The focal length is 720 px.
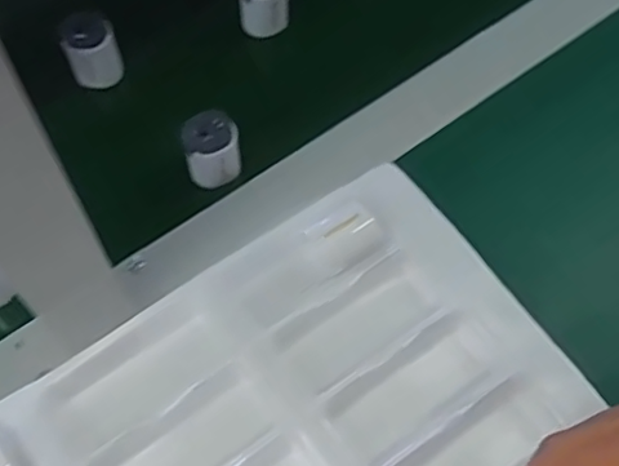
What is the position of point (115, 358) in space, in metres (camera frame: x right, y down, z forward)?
(-0.100, 0.064, 0.368)

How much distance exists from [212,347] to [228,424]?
0.132 feet

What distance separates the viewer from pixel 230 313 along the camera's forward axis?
379 millimetres

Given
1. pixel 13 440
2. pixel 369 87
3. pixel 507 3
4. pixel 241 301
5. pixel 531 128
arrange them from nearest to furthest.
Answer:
pixel 13 440, pixel 241 301, pixel 531 128, pixel 507 3, pixel 369 87

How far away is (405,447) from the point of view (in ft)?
1.13

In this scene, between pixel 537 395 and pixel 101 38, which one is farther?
pixel 101 38

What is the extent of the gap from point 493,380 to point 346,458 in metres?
0.09

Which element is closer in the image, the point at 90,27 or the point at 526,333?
the point at 526,333

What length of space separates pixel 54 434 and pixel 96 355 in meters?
0.04

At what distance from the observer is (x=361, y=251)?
39.0 centimetres

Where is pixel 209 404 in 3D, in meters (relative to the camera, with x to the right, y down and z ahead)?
(-0.051, 0.087, 0.361)

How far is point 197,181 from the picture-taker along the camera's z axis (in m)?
0.44

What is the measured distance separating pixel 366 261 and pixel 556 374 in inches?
4.41

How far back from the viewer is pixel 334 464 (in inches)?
13.49

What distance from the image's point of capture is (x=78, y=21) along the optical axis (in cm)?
44.2

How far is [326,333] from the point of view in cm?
37.5

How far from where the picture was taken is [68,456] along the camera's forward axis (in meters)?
0.34

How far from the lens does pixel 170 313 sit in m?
0.38

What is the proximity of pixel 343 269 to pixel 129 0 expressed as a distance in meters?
0.72

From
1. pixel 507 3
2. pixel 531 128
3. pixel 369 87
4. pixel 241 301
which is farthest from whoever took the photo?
pixel 369 87

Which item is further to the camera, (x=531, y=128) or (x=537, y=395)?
(x=531, y=128)

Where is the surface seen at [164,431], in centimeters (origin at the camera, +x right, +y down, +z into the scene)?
(-7.2, 9.9, 35.4)
